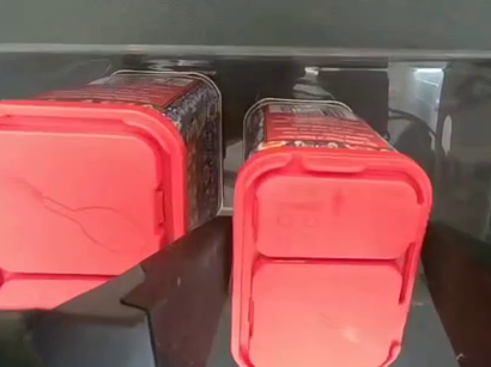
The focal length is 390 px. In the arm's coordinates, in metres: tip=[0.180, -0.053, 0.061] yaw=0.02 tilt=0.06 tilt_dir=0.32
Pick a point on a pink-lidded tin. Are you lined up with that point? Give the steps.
Pink-lidded tin: at (327, 262)
Spot straight below the gripper: (332, 231)
Gap right in the image ≈ -0.004 m
Gap up in the image ≈ 0.000 m
Image right, in the arm's axes = (cos(yaw), sin(yaw)) = (cos(0.02), sin(0.02)) = (1.000, 0.020)
Image up, in the arm's axes = (-sin(yaw), cos(yaw)) = (-0.020, 1.000)
Move = gap right × image right + gap up × image up = -0.004 × (1.000, 0.020) + 0.000 × (-0.020, 1.000) = (-0.004, 0.000) m
Goal = tip + move = (0.180, -0.053) + (-0.004, 0.000) = (0.176, -0.053) m
Distance to move = √((-0.004)² + 0.000²) = 0.004 m
Lined up (within 0.02 m)? 0.004 < 0.02, so yes
